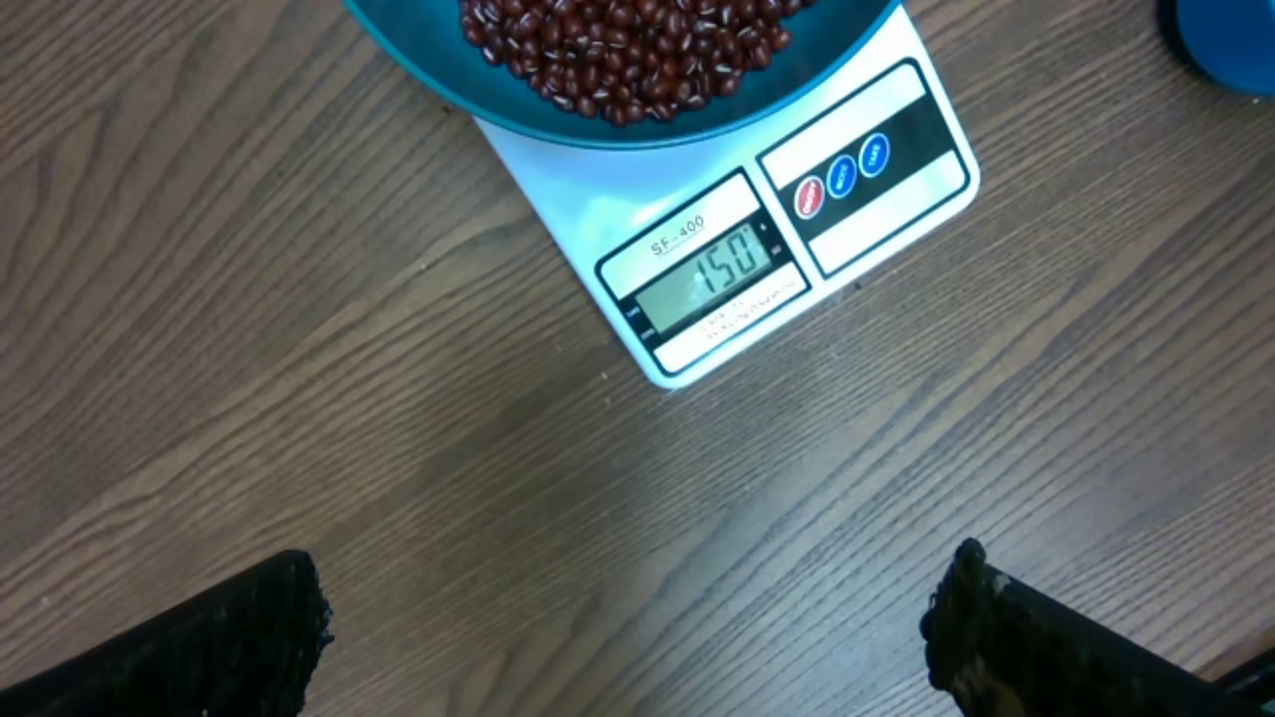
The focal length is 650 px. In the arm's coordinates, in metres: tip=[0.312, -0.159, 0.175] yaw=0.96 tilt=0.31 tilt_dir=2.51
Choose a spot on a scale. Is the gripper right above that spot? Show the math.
Scale: at (714, 232)
Where the gripper would land: (635, 378)
Gap right in the picture ≈ 0.029 m
Gap up in the picture ≈ 0.061 m
Picture right, in the arm's axes = (cos(yaw), sin(yaw)) = (cos(0.96), sin(0.96)) = (0.574, 0.819)
Picture up, in the arm's axes = (-sin(yaw), cos(yaw)) = (-0.819, 0.574)
Move = gap right * picture right + gap up * picture up = 0.029 * (0.574, 0.819) + 0.061 * (-0.819, 0.574) = (-0.033, 0.059) m
Target = tip + move = (0.312, -0.159) + (-0.033, 0.059) = (0.279, -0.100) m
Length of the move = sqrt((-0.033)^2 + 0.059^2) = 0.068 m
Lined up (within 0.02 m)? 0.068 >= 0.02, so no
